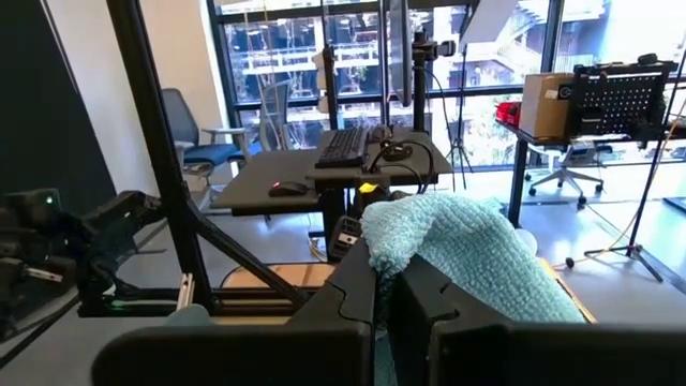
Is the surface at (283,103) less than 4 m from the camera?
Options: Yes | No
Yes
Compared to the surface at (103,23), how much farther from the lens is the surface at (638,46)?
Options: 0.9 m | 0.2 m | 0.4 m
0.4 m
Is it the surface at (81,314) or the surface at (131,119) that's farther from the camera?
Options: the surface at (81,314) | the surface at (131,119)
the surface at (131,119)
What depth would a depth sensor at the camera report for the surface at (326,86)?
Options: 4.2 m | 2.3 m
2.3 m
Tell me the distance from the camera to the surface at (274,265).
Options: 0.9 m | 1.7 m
0.9 m
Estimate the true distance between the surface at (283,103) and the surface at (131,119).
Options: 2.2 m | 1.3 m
1.3 m
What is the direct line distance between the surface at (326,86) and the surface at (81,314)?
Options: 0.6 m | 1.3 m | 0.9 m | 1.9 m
1.9 m
